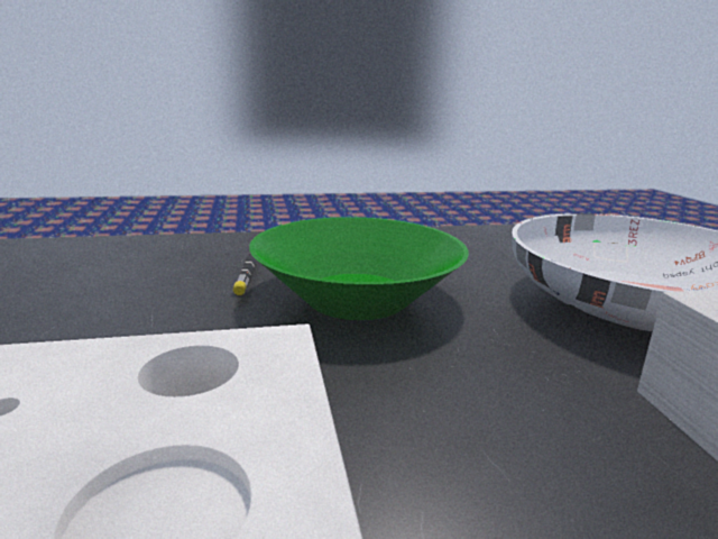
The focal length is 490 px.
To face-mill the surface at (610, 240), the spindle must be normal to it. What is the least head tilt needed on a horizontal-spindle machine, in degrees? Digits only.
40
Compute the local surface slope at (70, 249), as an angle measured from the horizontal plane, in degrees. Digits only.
0
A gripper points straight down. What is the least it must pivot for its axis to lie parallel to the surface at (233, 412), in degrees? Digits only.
90
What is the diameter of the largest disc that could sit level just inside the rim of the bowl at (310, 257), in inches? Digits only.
6
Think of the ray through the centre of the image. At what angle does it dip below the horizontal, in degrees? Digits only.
20
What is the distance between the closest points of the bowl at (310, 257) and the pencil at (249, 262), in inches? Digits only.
1
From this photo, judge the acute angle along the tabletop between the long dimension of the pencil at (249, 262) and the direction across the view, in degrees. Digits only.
86
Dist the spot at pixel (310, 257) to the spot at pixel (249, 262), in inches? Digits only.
2
